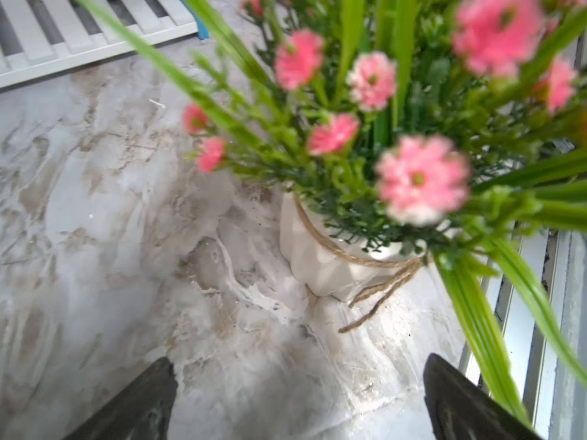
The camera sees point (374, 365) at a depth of 6.1 inches.
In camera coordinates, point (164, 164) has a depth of 7.8 inches.
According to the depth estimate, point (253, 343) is 6.0 inches from the camera.
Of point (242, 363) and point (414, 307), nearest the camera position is point (242, 363).
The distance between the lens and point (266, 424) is 5.3 inches.
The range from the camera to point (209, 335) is 5.9 inches.
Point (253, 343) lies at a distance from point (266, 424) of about 1.6 inches.
